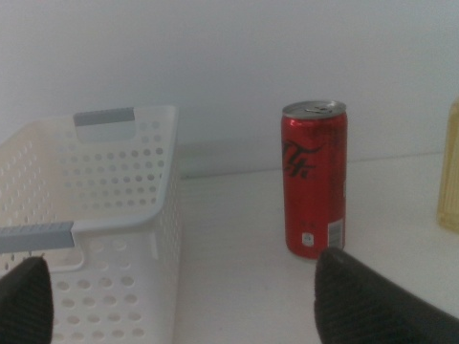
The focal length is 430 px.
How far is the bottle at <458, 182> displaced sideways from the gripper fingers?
Estimate: 27.8 centimetres right.
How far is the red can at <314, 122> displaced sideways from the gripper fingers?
Estimate: 11.7 centimetres right.
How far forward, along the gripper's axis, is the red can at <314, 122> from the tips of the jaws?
25.3 centimetres from the fingertips.
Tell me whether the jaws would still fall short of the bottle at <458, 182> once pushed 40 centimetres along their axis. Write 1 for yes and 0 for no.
0
